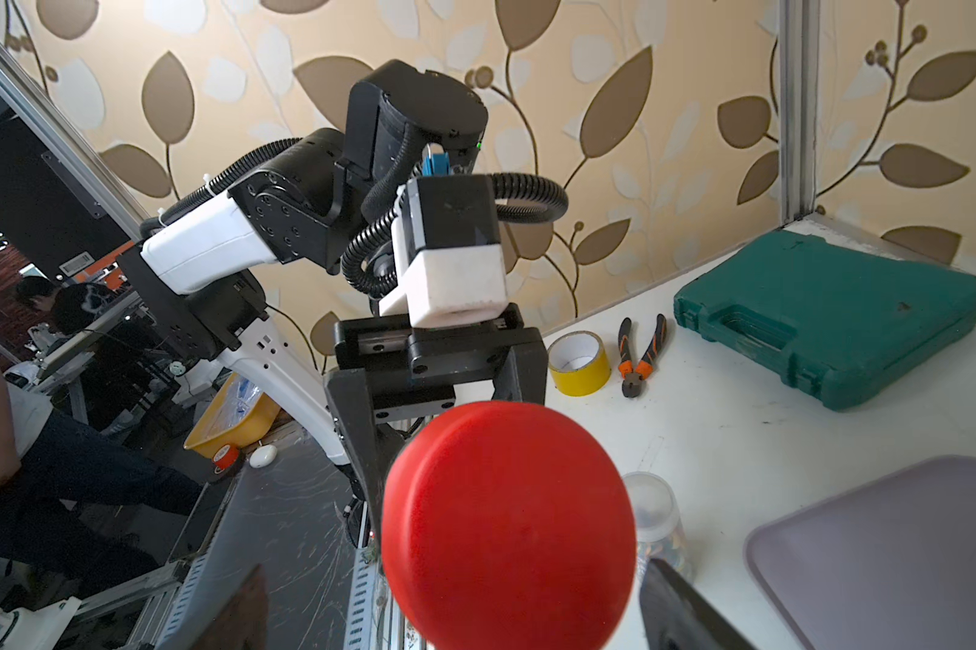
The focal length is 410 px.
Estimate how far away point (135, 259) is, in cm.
38.7
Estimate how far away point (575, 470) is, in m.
0.099
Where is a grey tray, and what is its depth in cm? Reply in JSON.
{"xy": [885, 572], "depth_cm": 33.6}
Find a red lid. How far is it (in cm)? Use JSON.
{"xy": [508, 532], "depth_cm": 9.2}
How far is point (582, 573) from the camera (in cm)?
9.3
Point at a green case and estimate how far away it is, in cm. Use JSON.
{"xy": [832, 314], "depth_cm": 46.1}
